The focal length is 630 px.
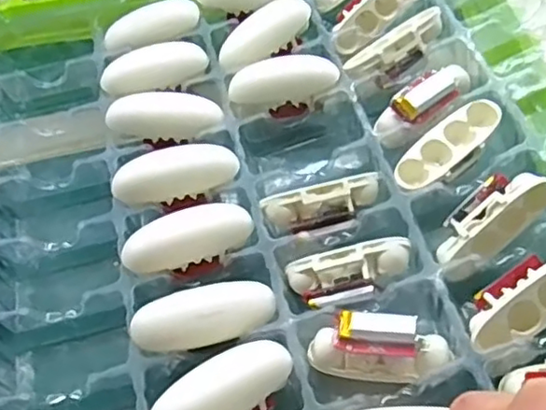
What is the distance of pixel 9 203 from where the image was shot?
0.382 meters

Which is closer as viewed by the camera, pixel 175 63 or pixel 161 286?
pixel 161 286

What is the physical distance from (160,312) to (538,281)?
6.61 inches

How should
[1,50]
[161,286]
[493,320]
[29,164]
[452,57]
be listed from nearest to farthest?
[493,320] < [161,286] < [452,57] < [29,164] < [1,50]

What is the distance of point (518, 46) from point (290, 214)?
0.179m

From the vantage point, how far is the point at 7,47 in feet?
1.521

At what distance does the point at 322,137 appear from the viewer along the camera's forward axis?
1.273ft

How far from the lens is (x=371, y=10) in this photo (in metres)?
0.400

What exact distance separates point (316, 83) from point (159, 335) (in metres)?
0.173

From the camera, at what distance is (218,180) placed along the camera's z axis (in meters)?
0.349

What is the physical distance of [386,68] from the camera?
0.377 meters

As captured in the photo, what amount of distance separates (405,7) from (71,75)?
0.222 metres

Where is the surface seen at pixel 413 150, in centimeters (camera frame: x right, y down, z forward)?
(7.4, -2.8, 32.8)

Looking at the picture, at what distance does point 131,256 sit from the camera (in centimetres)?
31.4

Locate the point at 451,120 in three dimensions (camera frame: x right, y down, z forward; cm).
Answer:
(9.4, -4.5, 33.0)

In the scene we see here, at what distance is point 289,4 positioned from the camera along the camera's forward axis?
40.2cm

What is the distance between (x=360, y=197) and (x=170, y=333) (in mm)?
123

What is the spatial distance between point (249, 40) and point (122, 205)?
0.139m

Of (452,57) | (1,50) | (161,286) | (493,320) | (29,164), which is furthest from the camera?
(1,50)

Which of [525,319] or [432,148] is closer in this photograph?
[525,319]

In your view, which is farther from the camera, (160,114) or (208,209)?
(160,114)

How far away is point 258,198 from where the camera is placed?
338 mm

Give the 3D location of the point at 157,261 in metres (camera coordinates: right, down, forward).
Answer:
(-0.057, 0.028, 0.317)
